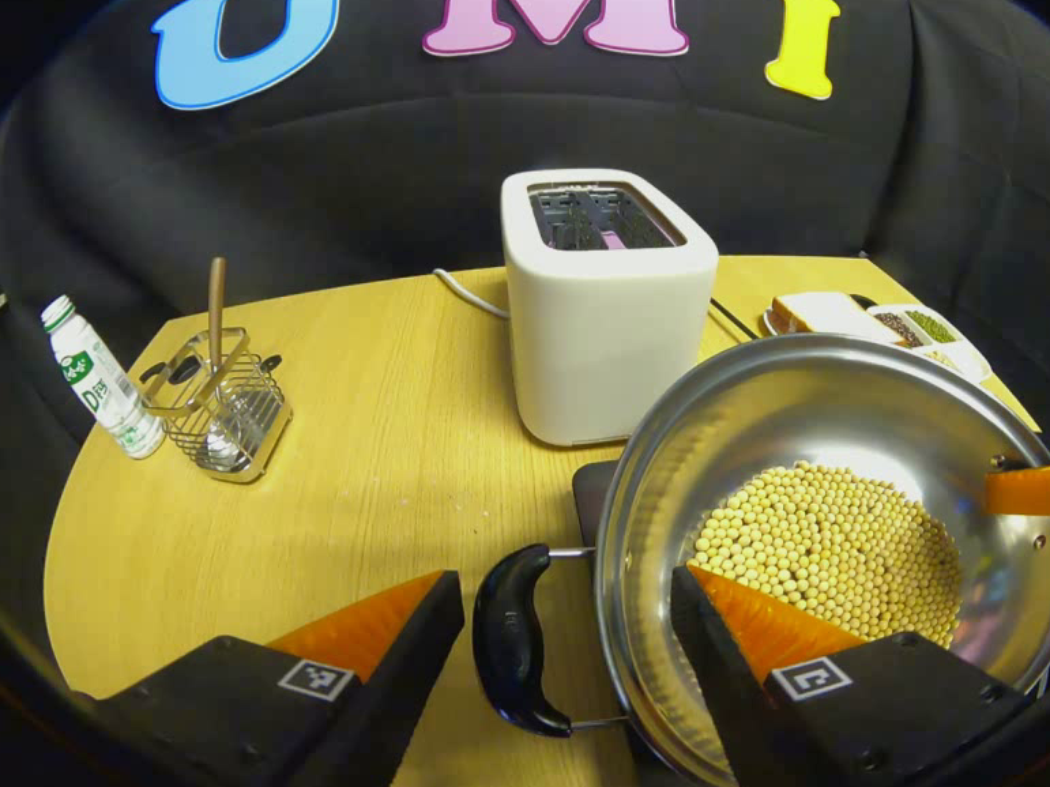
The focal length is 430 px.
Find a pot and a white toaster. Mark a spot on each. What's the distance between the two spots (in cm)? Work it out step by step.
Pot: at (835, 400), depth ≈ 21.9 cm
White toaster: at (612, 258), depth ≈ 22.3 cm
Difference in the image plane ≈ 15.9 cm
Depth difference = 22.3 − 21.9 = 0.4 cm
Total distance = √(difference in the image plane² + depth difference²) = √(15.9² + 0.4²) = 15.9 cm
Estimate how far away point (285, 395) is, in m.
0.363
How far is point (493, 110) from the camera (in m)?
0.473
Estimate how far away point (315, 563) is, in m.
0.241
